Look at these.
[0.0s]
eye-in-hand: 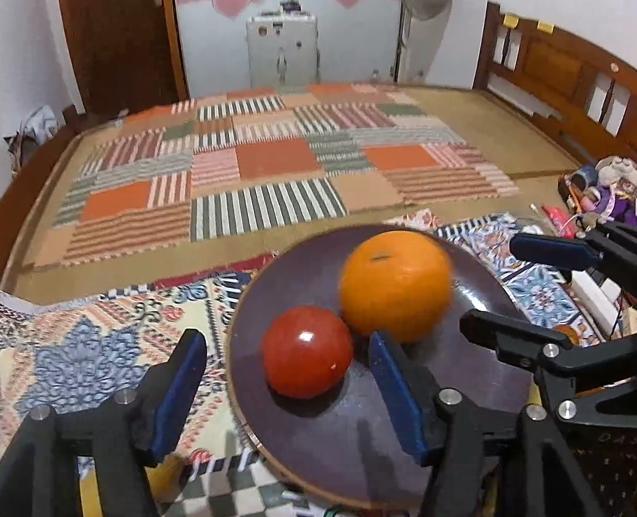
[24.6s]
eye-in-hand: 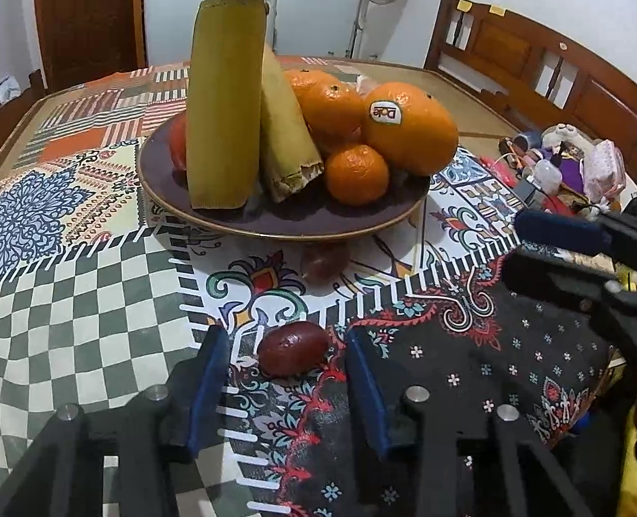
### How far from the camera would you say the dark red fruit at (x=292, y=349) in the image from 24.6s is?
It's roughly 0.113 m from the lens.

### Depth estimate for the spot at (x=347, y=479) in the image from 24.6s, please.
Roughly 0.094 m from the viewpoint.

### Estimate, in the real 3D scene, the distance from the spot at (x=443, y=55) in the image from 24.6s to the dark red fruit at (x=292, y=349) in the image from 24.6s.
Estimated: 1.803 m.

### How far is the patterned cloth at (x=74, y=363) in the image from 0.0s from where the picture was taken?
It's roughly 0.174 m from the lens.

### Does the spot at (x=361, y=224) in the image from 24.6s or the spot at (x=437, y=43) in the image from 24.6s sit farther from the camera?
The spot at (x=437, y=43) in the image from 24.6s is more distant.

